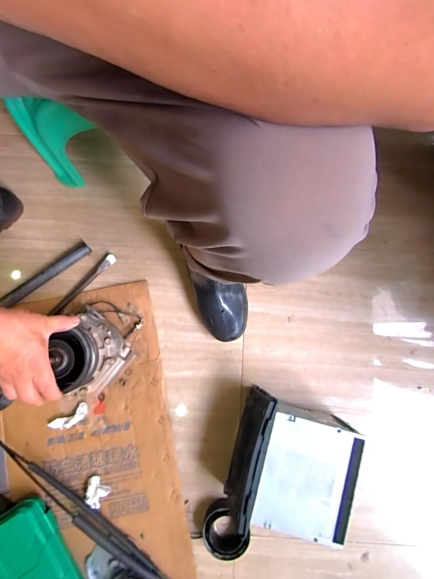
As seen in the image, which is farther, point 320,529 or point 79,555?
point 79,555

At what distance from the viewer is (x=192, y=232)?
0.722ft

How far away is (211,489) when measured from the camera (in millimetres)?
583

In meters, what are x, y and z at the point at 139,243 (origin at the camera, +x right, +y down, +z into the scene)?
(-0.169, -0.100, 0.644)

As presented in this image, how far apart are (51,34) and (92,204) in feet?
1.97

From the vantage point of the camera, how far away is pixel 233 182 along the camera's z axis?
0.15 meters

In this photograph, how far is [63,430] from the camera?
58.1 centimetres

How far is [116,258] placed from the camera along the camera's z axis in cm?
63.8

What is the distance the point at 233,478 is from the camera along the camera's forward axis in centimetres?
52.9

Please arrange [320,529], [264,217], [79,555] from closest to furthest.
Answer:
[264,217], [320,529], [79,555]

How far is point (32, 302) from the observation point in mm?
636

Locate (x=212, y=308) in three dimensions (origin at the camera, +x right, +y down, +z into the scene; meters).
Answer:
(-0.009, 0.037, 0.577)

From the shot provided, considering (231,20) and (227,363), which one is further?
(227,363)

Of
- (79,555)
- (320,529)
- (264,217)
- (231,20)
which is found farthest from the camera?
(79,555)

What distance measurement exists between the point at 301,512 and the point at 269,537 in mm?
163

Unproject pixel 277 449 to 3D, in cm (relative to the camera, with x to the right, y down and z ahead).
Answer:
(10.0, 26.5, 49.0)

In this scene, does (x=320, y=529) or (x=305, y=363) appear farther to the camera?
(x=305, y=363)

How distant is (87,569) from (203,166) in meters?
0.74

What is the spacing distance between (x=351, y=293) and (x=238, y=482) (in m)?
0.43

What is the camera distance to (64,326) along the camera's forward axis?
0.43 meters

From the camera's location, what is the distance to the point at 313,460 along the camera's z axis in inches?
19.40

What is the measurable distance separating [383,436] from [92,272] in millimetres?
1025

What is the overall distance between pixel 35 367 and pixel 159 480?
349 mm
